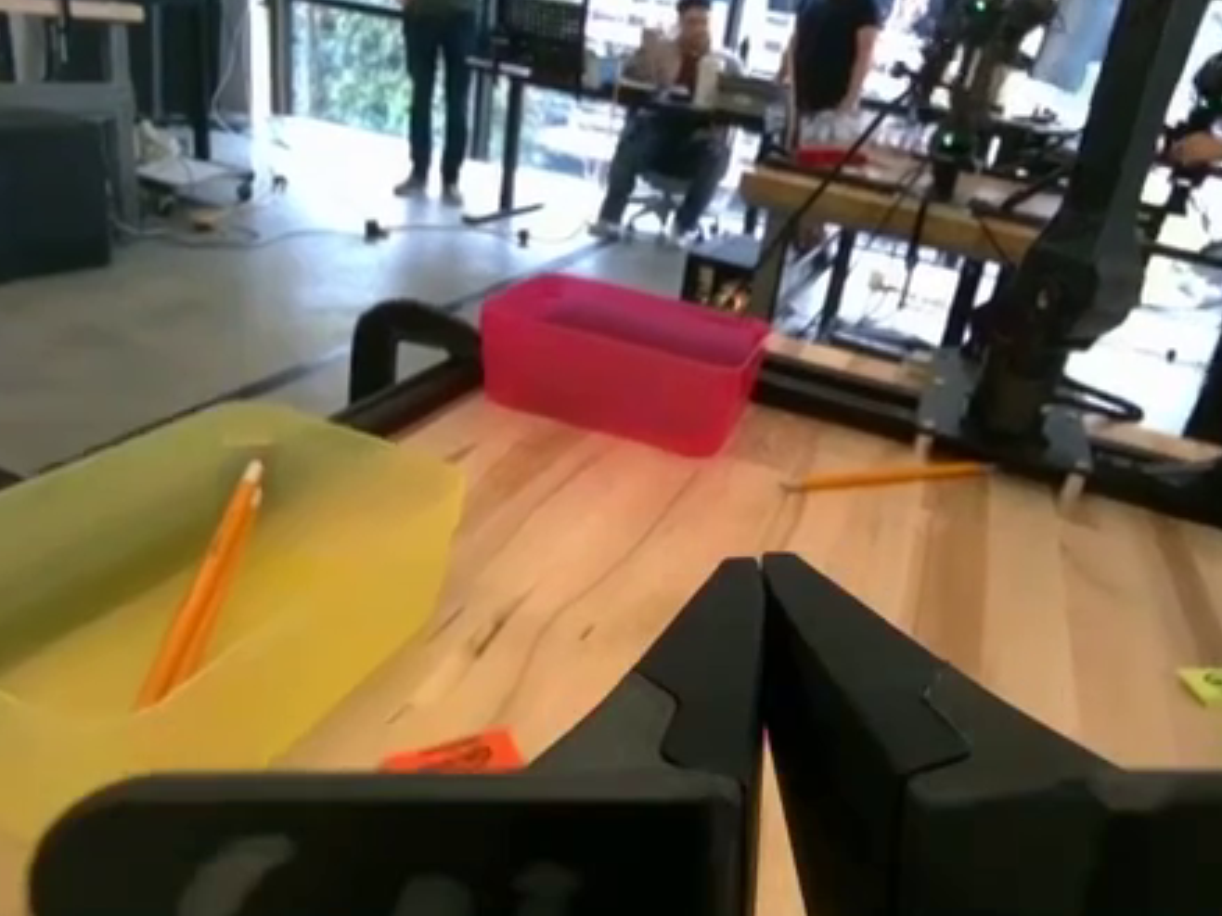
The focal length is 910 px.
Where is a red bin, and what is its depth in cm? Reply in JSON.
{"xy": [616, 360], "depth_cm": 58.5}
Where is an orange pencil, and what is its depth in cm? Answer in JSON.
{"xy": [226, 538], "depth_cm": 37.4}
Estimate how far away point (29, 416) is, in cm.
213.2
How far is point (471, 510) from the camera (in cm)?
48.9
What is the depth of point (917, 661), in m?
0.075
